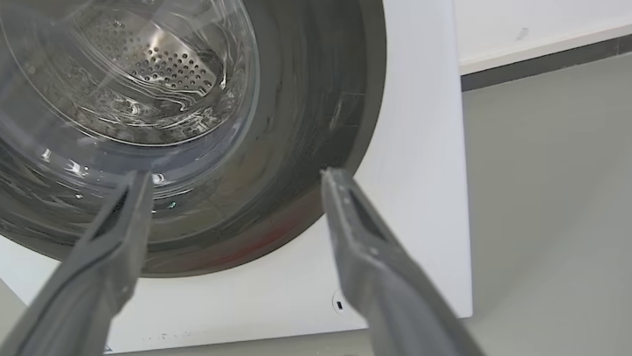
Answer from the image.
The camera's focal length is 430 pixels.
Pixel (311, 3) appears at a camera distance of 31.8 centimetres.
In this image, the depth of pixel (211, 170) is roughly 44.0 centimetres.
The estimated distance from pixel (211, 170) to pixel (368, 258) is 37.1 centimetres.
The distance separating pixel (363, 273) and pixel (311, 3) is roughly 27.2 centimetres.
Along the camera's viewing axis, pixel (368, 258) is 9.0 centimetres out.
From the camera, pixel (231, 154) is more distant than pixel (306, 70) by 7.4 centimetres.
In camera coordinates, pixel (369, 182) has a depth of 46.3 centimetres.
